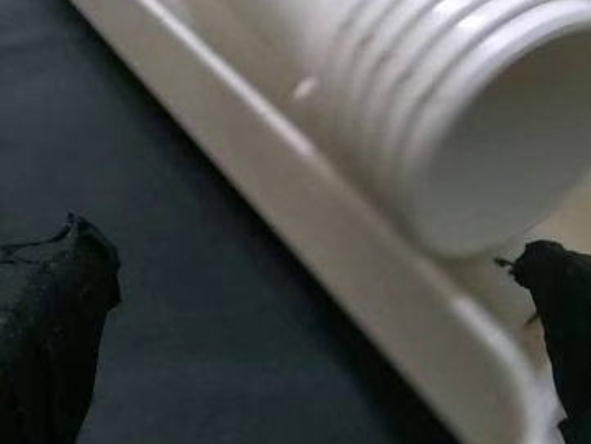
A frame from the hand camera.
[request] i need the depth for the surface at (x=392, y=426)
(in mm)
[reply] 135
[request] Depth estimate for the surface at (x=583, y=405), please. (in mm)
[reply] 87
[request] What depth would a depth sensor at the camera report for the surface at (x=53, y=282)? (in mm)
[reply] 80
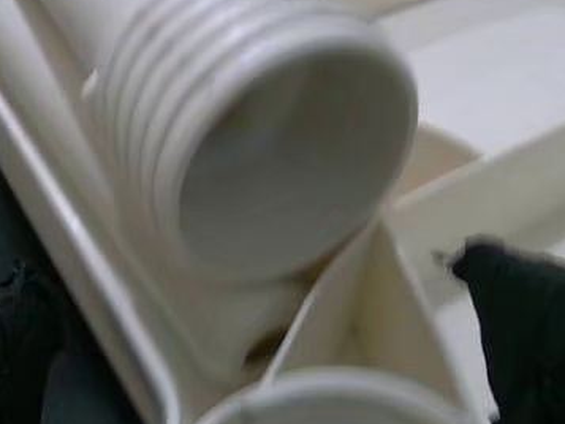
[request] i need the depth for the surface at (x=32, y=75)
(in mm)
[reply] 150
[request] Depth estimate for the surface at (x=238, y=364), please. (in mm)
[reply] 126
[request] What depth would a depth sensor at the camera report for the surface at (x=527, y=355)? (in mm)
[reply] 86
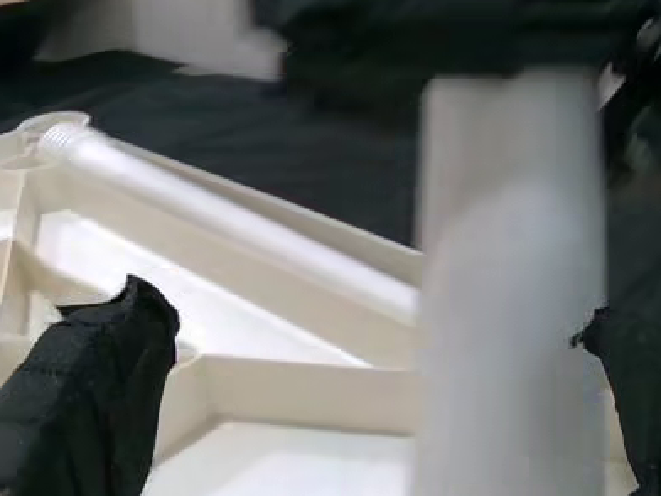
[request] i need the depth for the surface at (x=83, y=135)
(in mm)
[reply] 476
[request] Depth estimate for the surface at (x=59, y=414), please. (in mm)
[reply] 67
[request] What depth would a depth sensor at the camera report for the surface at (x=201, y=66)? (in mm)
[reply] 791
